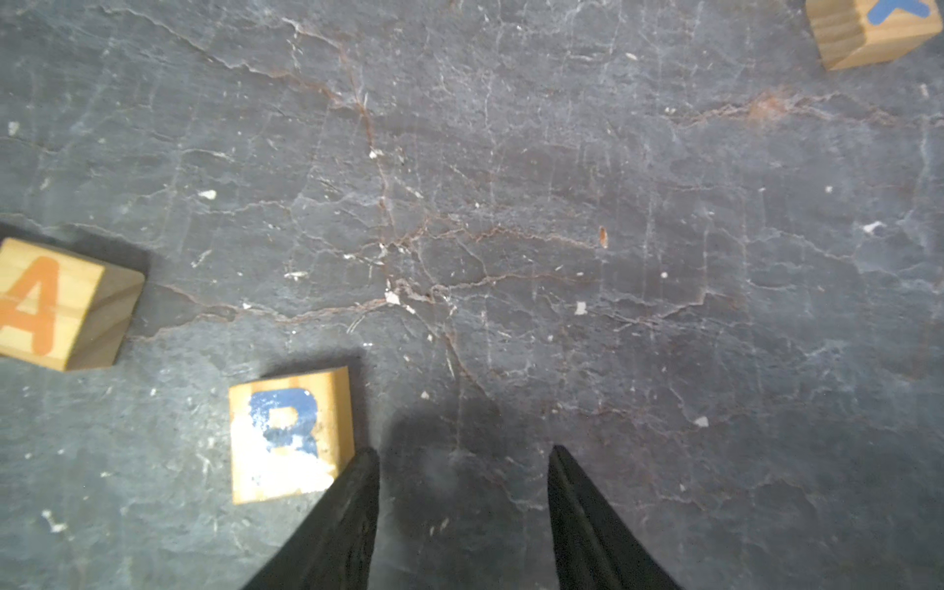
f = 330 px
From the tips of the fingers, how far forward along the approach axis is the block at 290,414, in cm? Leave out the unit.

0.5

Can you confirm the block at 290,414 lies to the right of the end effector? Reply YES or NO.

NO

